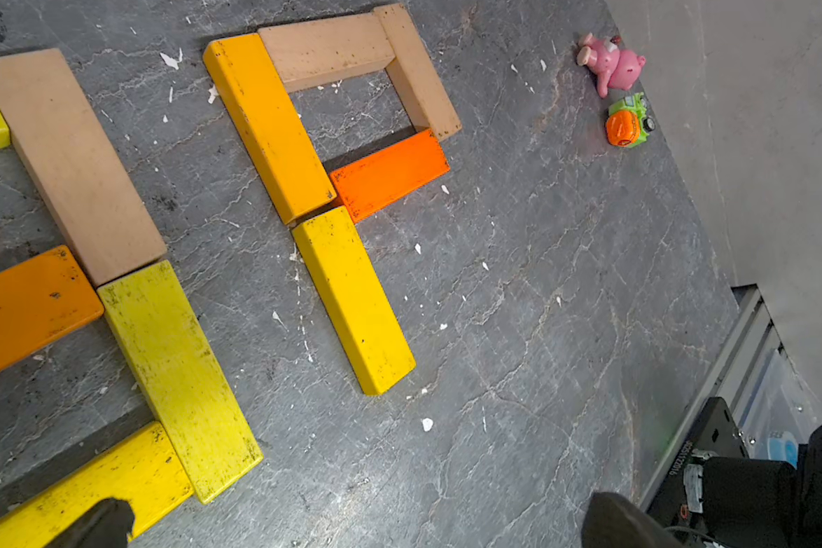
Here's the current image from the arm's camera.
longest extent of the yellow bar at column 149, row 314	8.8 cm.
the yellow bar at column 149, row 314 → the pink toy at column 616, row 66 length	47.2 cm.
nearest pick (the yellow bar at column 149, row 314, the pink toy)	The yellow bar.
